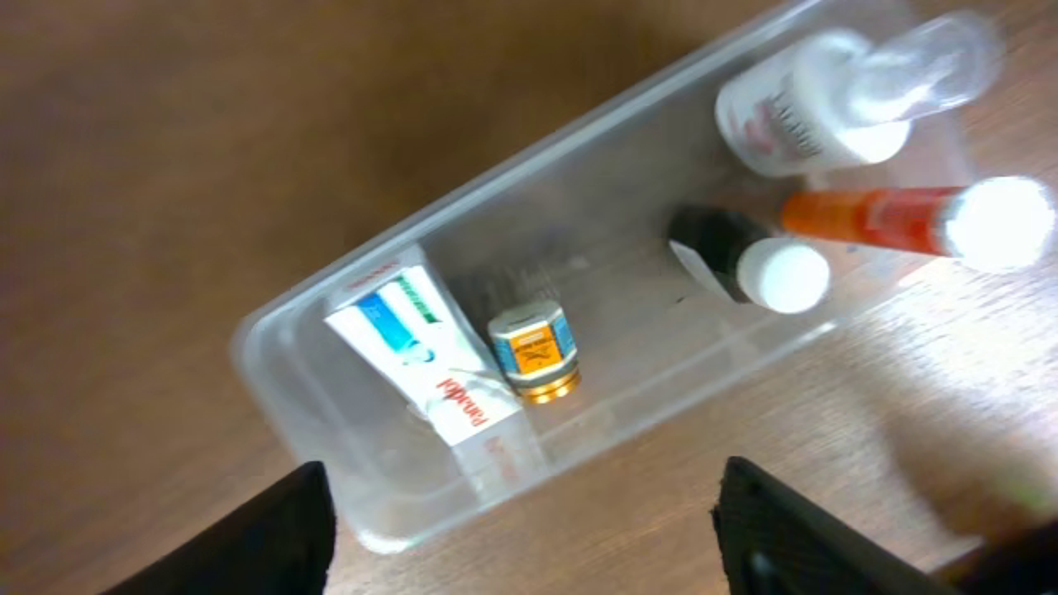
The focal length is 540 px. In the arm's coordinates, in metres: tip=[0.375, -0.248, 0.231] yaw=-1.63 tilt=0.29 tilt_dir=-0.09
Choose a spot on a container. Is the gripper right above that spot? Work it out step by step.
Container: at (567, 212)
Spot straight below the gripper: (526, 290)
Error right in the picture: about 0.025 m
Error up in the picture: about 0.049 m
Picture right, in the arm's axes = (cos(yaw), sin(yaw)) = (cos(-1.63), sin(-1.63)) = (-0.059, -0.998)
Picture up, in the arm's axes = (-sin(yaw), cos(yaw)) = (0.998, -0.059)
Move = error right * picture right + error up * picture up = 0.025 * (-0.059, -0.998) + 0.049 * (0.998, -0.059) = (0.047, -0.028) m
Goal = tip + move = (0.375, -0.248) + (0.047, -0.028) = (0.422, -0.276) m
Distance to move = sqrt(0.047^2 + (-0.028)^2) = 0.055 m
Lined up (within 0.02 m)? 0.055 >= 0.02, so no
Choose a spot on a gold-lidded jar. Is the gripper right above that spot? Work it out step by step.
Gold-lidded jar: at (531, 336)
Spot straight below the gripper: (526, 290)
Error right in the picture: about 0.003 m
Error up in the picture: about -0.019 m
Picture right, in the arm's axes = (cos(yaw), sin(yaw)) = (cos(-1.63), sin(-1.63)) = (-0.059, -0.998)
Picture up, in the arm's axes = (-sin(yaw), cos(yaw)) = (0.998, -0.059)
Move = error right * picture right + error up * picture up = 0.003 * (-0.059, -0.998) + (-0.019) * (0.998, -0.059) = (-0.019, -0.002) m
Goal = tip + move = (0.375, -0.248) + (-0.019, -0.002) = (0.356, -0.250) m
Distance to move = sqrt((-0.019)^2 + (-0.002)^2) = 0.019 m
Lined up (within 0.02 m)? 0.019 < 0.02, so yes
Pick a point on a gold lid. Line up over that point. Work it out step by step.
Gold lid: at (538, 395)
Spot straight below the gripper: (526, 290)
Error right in the picture: about 0.007 m
Error up in the picture: about -0.056 m
Picture right, in the arm's axes = (cos(yaw), sin(yaw)) = (cos(-1.63), sin(-1.63)) = (-0.059, -0.998)
Picture up, in the arm's axes = (-sin(yaw), cos(yaw)) = (0.998, -0.059)
Move = error right * picture right + error up * picture up = 0.007 * (-0.059, -0.998) + (-0.056) * (0.998, -0.059) = (-0.056, -0.004) m
Goal = tip + move = (0.375, -0.248) + (-0.056, -0.004) = (0.319, -0.252) m
Distance to move = sqrt((-0.056)^2 + (-0.004)^2) = 0.056 m
Lined up already (within 0.02 m)? 0.056 >= 0.02, so no
